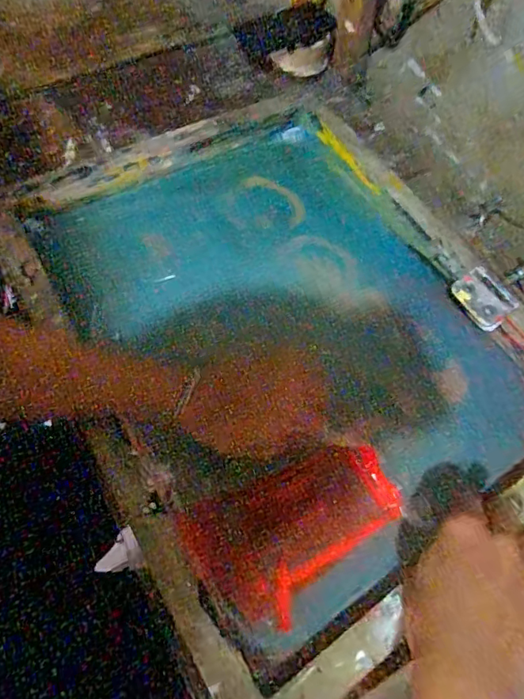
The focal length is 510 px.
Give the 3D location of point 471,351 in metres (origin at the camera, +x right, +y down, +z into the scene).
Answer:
(0.226, 0.000, 0.571)

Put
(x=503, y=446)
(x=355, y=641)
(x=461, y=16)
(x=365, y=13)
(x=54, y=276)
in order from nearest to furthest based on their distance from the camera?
(x=355, y=641) → (x=54, y=276) → (x=503, y=446) → (x=461, y=16) → (x=365, y=13)

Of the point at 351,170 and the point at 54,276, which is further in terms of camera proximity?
the point at 351,170

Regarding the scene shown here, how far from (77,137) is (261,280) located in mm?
326

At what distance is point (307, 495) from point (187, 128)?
1.464 feet

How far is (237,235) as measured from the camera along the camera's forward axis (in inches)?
23.30

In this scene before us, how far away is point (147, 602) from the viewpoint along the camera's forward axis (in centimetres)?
45.9

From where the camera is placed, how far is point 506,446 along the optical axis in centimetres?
53.4

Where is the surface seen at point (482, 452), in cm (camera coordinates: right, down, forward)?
(21.6, 9.9, 53.1)

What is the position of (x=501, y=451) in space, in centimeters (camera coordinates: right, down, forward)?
(23.5, 9.8, 53.1)

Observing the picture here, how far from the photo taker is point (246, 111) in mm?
646

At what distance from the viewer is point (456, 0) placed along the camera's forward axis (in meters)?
0.61

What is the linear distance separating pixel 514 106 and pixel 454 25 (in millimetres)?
135

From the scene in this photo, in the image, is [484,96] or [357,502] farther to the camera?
[484,96]

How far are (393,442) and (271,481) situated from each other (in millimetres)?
129

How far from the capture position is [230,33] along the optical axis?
743 mm

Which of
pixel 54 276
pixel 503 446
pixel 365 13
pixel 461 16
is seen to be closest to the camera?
pixel 54 276

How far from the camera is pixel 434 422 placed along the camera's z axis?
540 millimetres

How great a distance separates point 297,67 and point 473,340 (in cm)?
47.5

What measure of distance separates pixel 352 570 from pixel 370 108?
62.3 centimetres

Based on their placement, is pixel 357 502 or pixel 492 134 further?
pixel 492 134

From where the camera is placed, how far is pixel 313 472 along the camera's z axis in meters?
0.50

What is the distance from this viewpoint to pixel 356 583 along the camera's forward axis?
45.8 centimetres
